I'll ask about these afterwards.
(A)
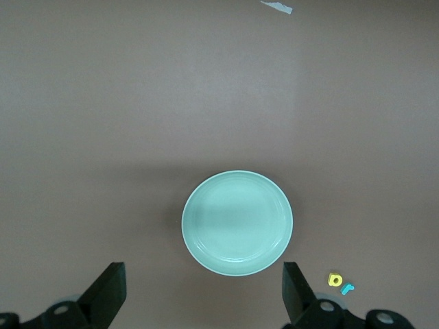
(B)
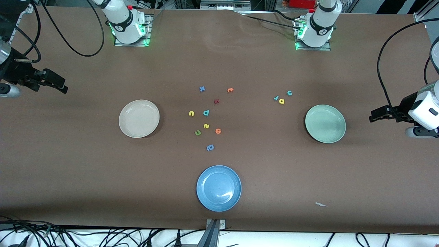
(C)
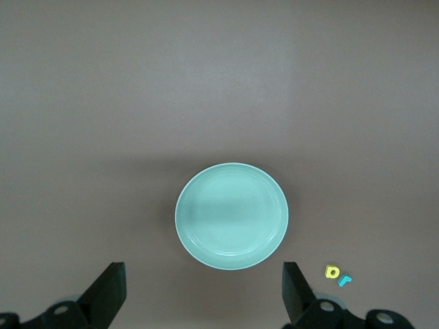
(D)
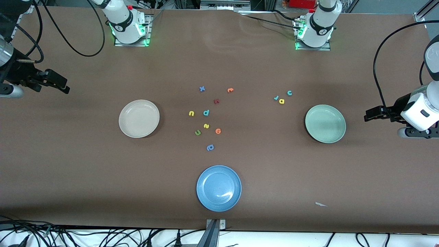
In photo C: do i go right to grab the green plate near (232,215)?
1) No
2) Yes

2

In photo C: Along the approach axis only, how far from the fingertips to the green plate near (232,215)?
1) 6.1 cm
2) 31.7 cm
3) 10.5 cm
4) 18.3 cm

2

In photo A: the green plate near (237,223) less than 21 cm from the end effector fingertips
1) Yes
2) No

2

